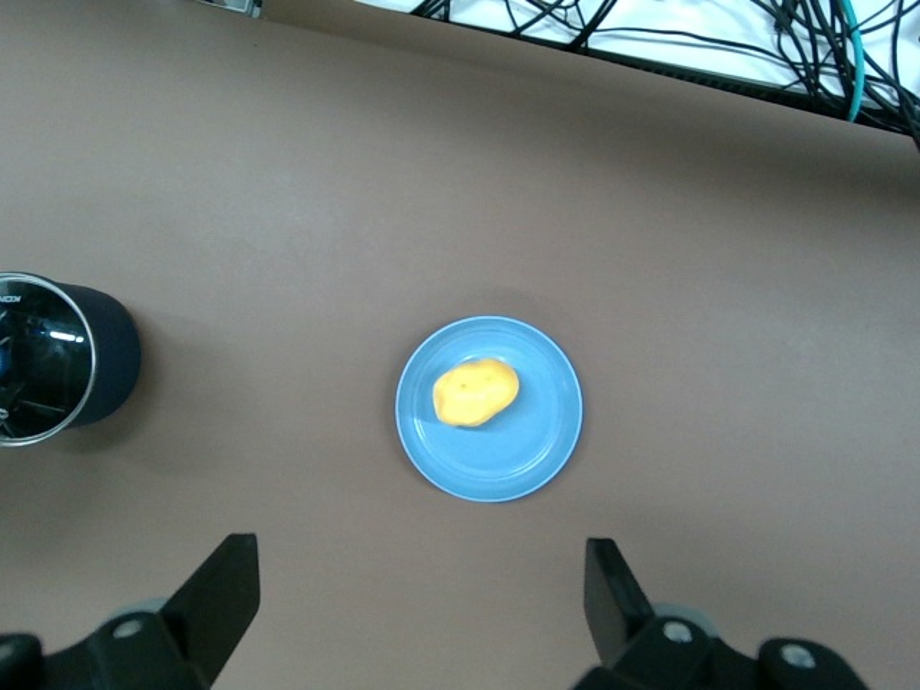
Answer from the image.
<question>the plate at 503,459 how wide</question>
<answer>The span of the plate at 503,459 from edge to edge is 201 millimetres.</answer>
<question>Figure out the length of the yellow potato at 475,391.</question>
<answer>At its longest, the yellow potato at 475,391 measures roughly 92 millimetres.</answer>
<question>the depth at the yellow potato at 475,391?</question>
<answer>The yellow potato at 475,391 appears at a camera distance of 565 millimetres.</answer>
